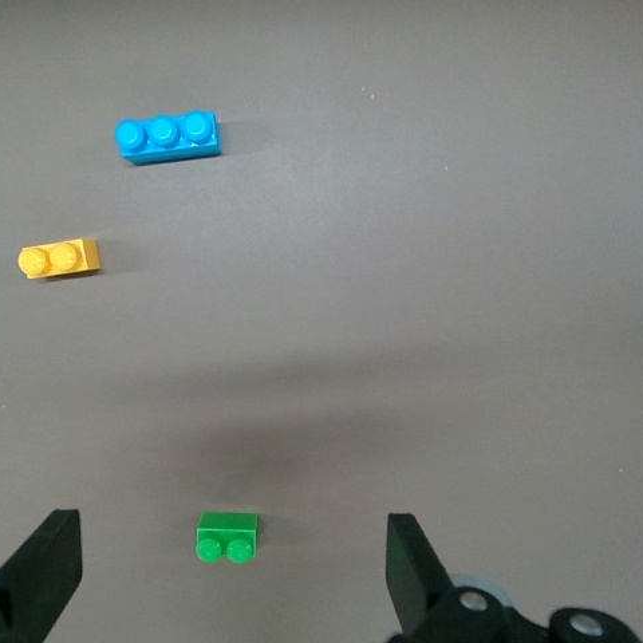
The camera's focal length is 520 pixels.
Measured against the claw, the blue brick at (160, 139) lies left.
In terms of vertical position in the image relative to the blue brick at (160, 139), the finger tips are further down.
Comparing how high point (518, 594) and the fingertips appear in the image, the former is lower.
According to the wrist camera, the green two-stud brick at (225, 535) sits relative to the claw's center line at 19 cm down.
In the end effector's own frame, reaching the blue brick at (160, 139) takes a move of 9 cm left, 21 cm up and 33 cm forward.
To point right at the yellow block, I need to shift 18 cm left and 10 cm up.
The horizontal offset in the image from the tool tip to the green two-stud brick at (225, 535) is 4 cm left.
